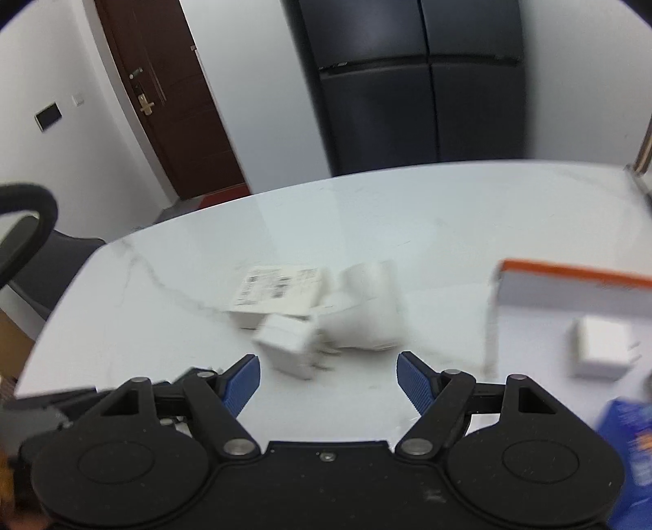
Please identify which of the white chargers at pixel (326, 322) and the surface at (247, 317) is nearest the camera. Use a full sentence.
Between the white chargers at pixel (326, 322) and the surface at (247, 317), the one that comes first in depth is the white chargers at pixel (326, 322).
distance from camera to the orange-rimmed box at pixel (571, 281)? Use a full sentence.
The picture puts the orange-rimmed box at pixel (571, 281) at a depth of 6.8 inches.
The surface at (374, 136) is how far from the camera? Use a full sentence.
From the lens, the surface at (374, 136) is about 40.8 inches away.
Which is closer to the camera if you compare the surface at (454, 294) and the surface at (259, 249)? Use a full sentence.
Weighing the surface at (454, 294) against the surface at (259, 249) for camera distance, the nearer is the surface at (454, 294).
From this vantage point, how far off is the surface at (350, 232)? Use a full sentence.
The camera is separated from the surface at (350, 232) by 12.7 inches.
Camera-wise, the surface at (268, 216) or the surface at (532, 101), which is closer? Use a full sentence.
Looking at the surface at (268, 216) and the surface at (532, 101), the camera sits closer to the surface at (268, 216).
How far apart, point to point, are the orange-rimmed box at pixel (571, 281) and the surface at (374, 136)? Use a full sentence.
The distance from the orange-rimmed box at pixel (571, 281) to the surface at (374, 136) is 40.5 inches.
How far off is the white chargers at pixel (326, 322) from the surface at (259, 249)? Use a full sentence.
From the surface at (259, 249) to the white chargers at pixel (326, 322) it is 6.7 inches.
